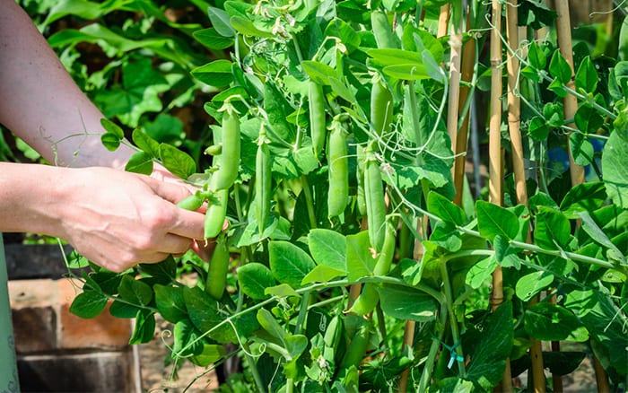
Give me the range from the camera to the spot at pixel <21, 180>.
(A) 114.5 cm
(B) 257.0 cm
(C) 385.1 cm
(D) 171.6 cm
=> (A) 114.5 cm
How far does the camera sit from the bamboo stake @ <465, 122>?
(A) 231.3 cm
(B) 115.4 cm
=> (B) 115.4 cm
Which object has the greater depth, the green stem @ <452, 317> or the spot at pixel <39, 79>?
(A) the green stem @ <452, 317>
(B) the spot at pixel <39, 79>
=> (B) the spot at pixel <39, 79>
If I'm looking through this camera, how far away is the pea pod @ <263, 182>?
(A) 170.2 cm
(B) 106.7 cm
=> (B) 106.7 cm
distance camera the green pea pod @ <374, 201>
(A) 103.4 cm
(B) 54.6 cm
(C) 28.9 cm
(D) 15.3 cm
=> (A) 103.4 cm
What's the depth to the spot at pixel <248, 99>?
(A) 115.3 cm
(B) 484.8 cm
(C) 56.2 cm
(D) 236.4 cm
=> (A) 115.3 cm
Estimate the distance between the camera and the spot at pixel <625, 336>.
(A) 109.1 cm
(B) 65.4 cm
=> (A) 109.1 cm
